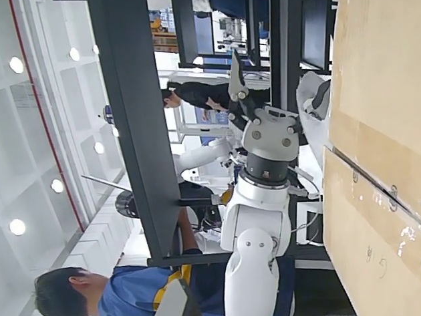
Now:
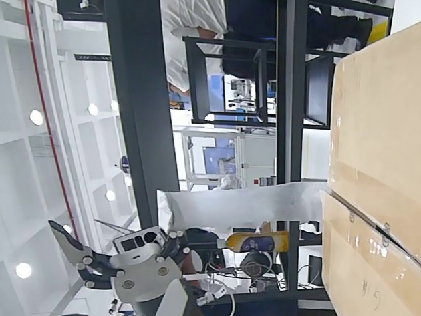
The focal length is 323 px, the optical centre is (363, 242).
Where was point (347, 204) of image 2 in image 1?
[349, 161]
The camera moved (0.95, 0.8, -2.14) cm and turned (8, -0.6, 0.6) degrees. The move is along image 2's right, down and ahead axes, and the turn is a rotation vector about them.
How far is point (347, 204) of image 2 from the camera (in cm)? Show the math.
In image 1: (349, 161)
Lens distortion: small
Corrected for the turn = (349, 161) rotated by (-8, 0.6, -0.6) degrees = (352, 208)
Disparity in x = 352 − 347 = 5 px, too small to triangulate
Depth by eye ≈ 27.7 cm
